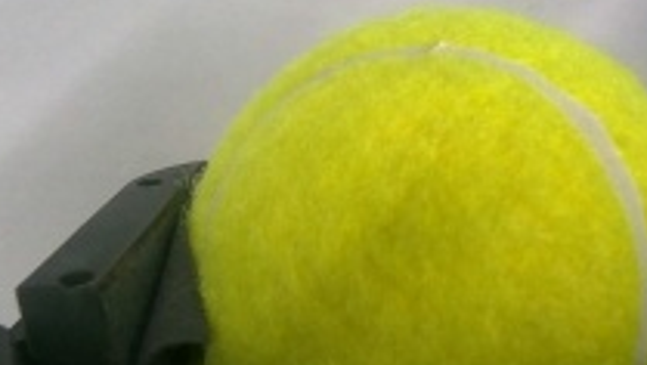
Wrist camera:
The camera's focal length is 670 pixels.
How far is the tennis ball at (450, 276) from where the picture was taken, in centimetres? 5.6 centimetres
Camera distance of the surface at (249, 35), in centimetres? 15.7 centimetres
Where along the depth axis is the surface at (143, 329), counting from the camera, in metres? 0.073 metres
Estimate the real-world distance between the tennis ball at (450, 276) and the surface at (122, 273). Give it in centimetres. 3.4 centimetres
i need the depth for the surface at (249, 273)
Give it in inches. 2.5 inches
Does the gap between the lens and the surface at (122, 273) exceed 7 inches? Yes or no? No
